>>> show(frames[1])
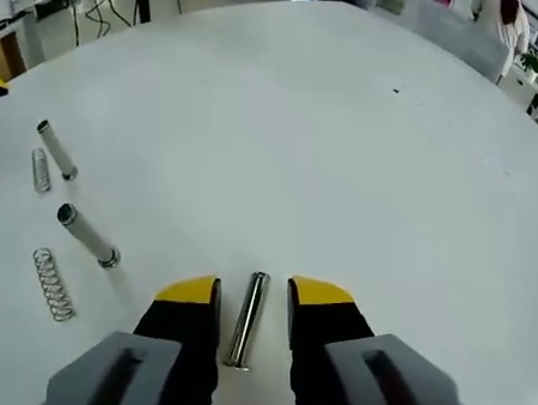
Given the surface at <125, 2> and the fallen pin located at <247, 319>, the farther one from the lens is the surface at <125, 2>.
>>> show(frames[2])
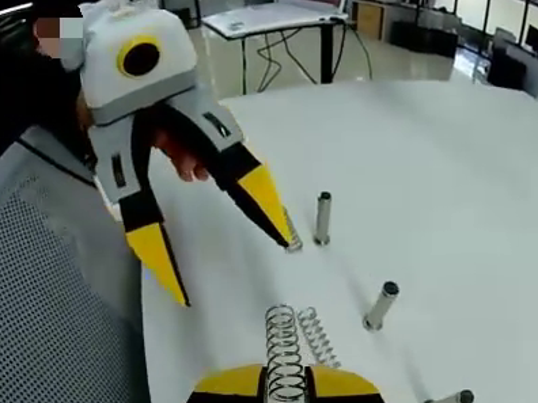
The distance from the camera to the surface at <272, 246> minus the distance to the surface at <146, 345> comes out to seven centimetres.
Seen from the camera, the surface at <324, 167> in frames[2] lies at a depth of thirty-six centimetres.
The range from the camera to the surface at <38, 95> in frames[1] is twenty-four centimetres.
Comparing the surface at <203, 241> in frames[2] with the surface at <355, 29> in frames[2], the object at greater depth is the surface at <355, 29> in frames[2].
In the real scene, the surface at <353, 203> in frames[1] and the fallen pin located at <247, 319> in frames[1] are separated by twelve centimetres, point to point.
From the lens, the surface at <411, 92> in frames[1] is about thirty-three centimetres away.
